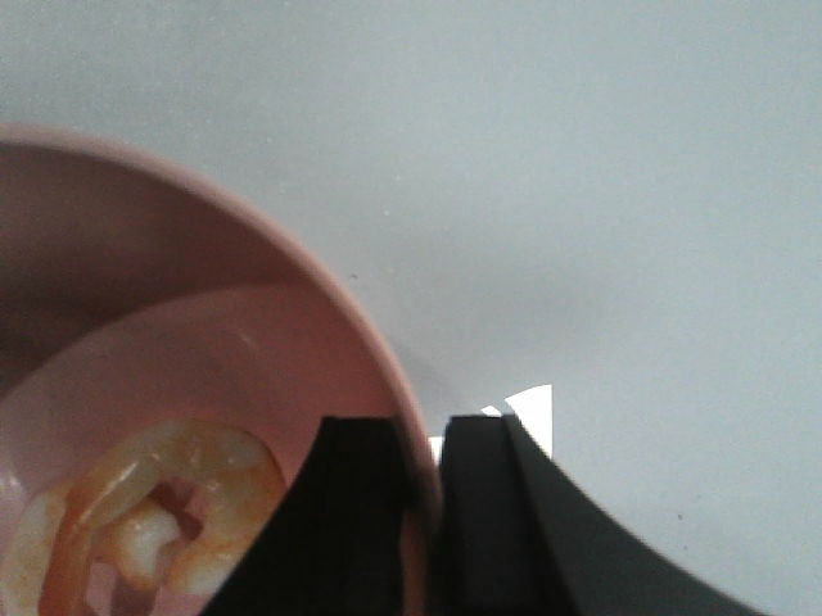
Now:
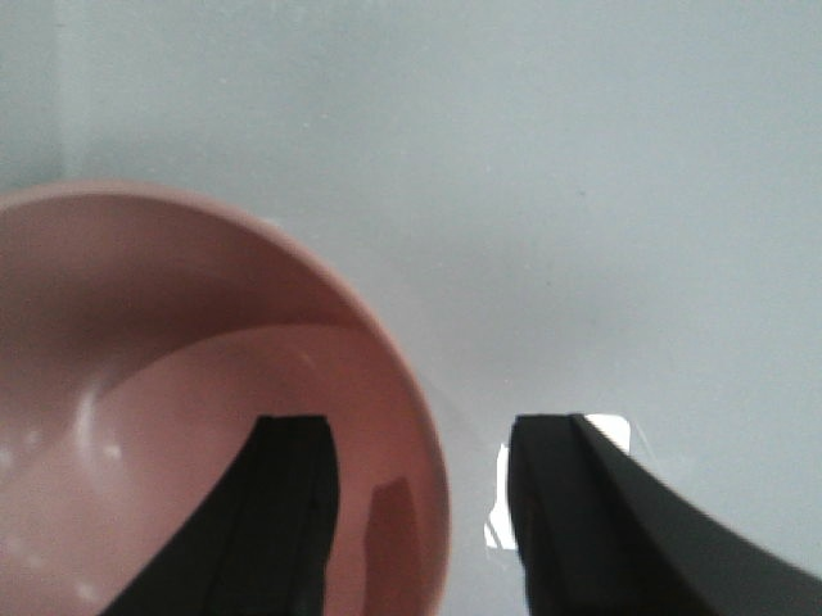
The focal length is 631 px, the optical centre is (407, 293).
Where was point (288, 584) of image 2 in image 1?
on the gripper
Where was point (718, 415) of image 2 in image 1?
hidden
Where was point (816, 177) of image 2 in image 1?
[593, 226]
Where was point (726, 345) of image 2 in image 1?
[517, 415]
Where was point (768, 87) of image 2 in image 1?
[534, 132]
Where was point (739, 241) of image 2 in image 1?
[519, 304]
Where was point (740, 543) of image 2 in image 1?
on the gripper
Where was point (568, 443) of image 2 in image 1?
on the gripper
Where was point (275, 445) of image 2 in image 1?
on the gripper
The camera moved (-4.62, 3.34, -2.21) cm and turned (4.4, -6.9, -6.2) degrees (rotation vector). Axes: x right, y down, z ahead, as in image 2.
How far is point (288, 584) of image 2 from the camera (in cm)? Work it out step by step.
Match in image 1: it moves with the camera, so can't triangulate
Depth by eye ≈ 8.1 cm
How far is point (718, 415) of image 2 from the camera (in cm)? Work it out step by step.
Match in image 1: hidden, so can't triangulate
Depth by eye ≈ 18.1 cm
